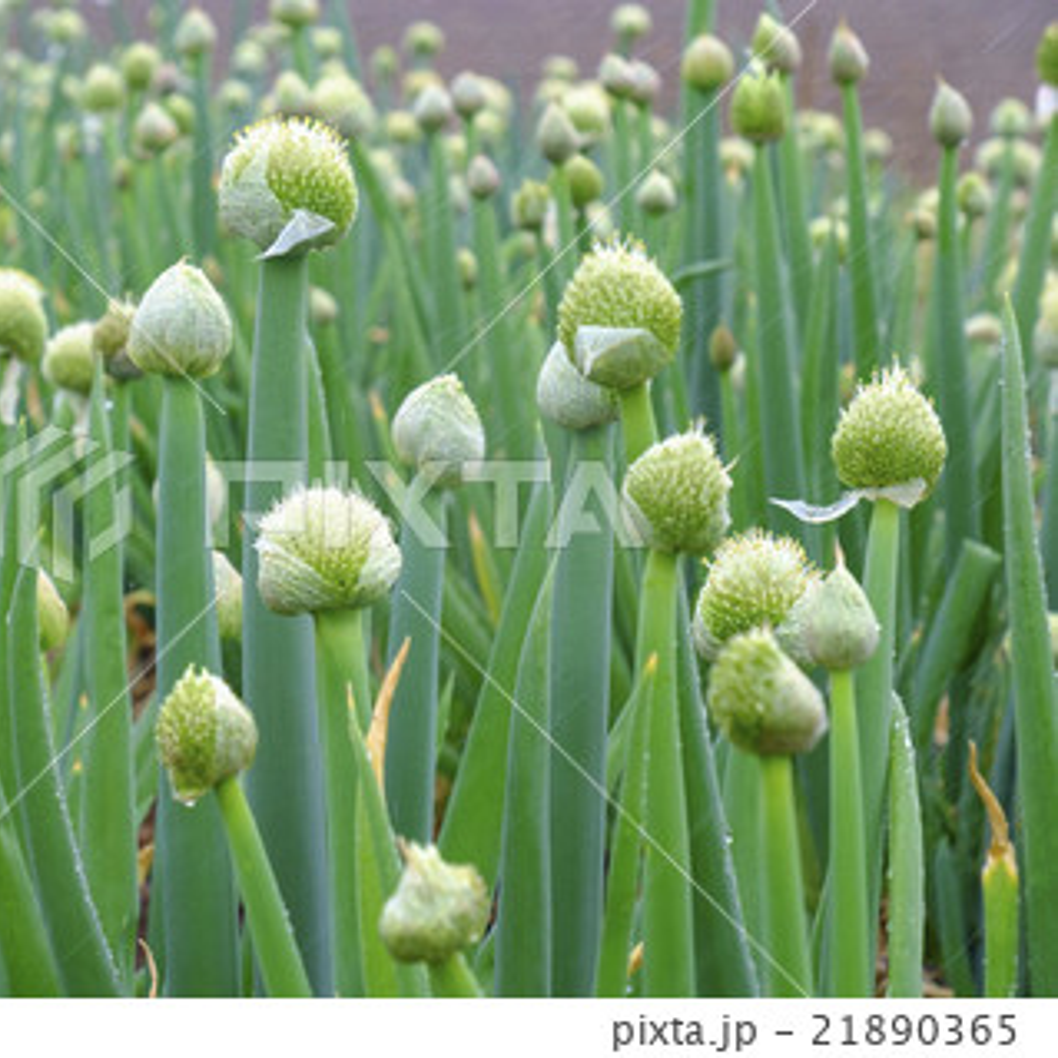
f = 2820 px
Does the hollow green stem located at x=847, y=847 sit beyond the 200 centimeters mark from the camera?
Nope.

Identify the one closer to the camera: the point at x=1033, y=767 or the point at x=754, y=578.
The point at x=754, y=578.

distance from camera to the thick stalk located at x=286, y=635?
106.6 centimeters.

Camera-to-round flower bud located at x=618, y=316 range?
95.5 centimeters.

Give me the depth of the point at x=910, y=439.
94.2 centimeters.

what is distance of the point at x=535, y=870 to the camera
103.5 centimeters.

